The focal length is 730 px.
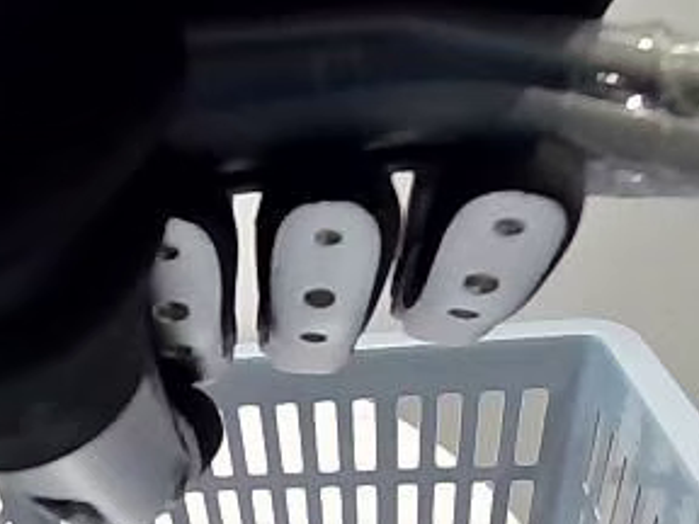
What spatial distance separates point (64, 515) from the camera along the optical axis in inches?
3.75

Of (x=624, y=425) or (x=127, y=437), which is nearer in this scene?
(x=127, y=437)

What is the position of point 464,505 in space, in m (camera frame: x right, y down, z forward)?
(0.048, 0.101, 0.306)

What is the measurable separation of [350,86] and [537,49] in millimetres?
21

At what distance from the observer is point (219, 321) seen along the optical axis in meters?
0.097

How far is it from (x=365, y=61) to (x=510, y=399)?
0.229 m

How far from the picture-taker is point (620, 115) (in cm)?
9.1

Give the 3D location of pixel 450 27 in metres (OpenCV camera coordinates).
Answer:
(0.009, -0.023, 0.082)

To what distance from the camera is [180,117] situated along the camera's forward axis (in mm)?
77

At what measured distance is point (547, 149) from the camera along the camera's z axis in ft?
0.299

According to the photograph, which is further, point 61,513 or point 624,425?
point 624,425

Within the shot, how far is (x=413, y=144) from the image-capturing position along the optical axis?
0.280 ft

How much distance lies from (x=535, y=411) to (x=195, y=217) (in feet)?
0.753

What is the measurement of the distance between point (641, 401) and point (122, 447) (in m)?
0.180

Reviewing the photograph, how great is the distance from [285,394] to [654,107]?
0.213 metres

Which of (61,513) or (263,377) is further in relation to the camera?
(263,377)

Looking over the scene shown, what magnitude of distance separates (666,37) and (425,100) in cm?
2.7

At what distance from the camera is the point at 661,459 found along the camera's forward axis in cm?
21.0

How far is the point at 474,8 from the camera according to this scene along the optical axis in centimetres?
8.3

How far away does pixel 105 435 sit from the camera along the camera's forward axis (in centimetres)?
7.9

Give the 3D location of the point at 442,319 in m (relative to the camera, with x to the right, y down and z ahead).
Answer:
(0.012, 0.008, 0.102)
